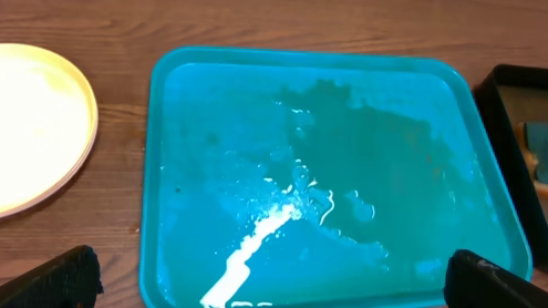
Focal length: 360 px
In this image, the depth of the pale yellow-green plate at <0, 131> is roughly 35.2 cm.
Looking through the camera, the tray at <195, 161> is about 38.1 cm away.
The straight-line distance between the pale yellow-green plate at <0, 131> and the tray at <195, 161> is 19.3 cm.
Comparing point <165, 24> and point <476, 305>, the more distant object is point <165, 24>.
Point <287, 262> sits 35.9 cm from the camera.
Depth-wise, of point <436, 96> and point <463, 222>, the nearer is point <463, 222>.
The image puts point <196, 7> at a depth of 47.1 cm.
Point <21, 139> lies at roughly 35.3 cm from the camera.
